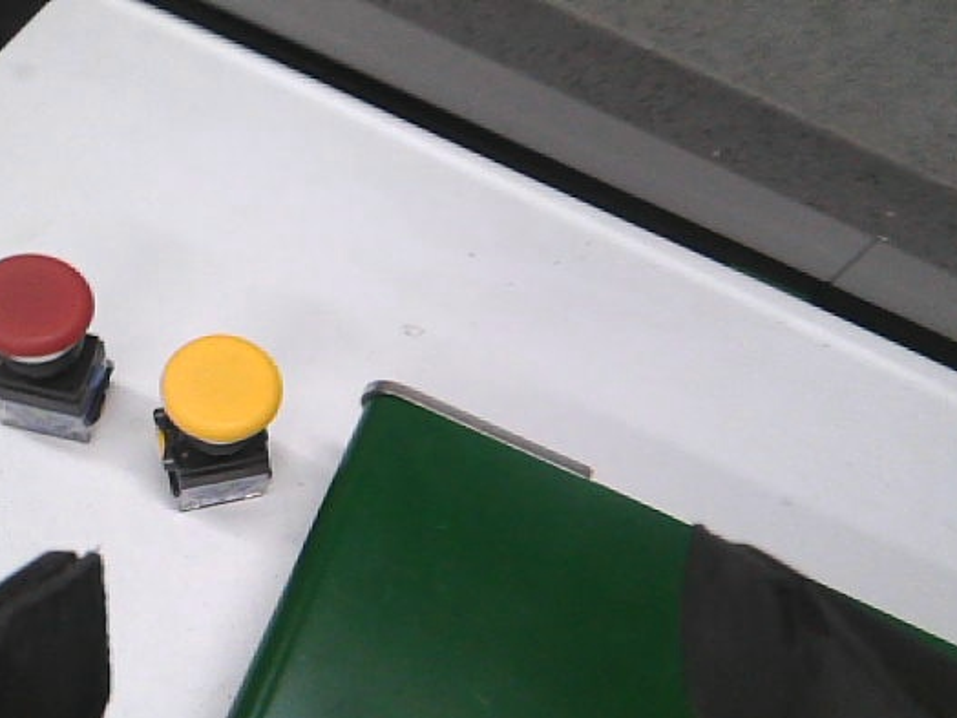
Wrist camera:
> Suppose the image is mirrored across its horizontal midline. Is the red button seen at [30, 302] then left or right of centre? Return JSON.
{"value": "left"}
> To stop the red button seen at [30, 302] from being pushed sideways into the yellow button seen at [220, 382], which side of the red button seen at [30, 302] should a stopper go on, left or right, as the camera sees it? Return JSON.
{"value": "right"}
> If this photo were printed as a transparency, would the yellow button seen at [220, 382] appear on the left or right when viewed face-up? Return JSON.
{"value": "left"}
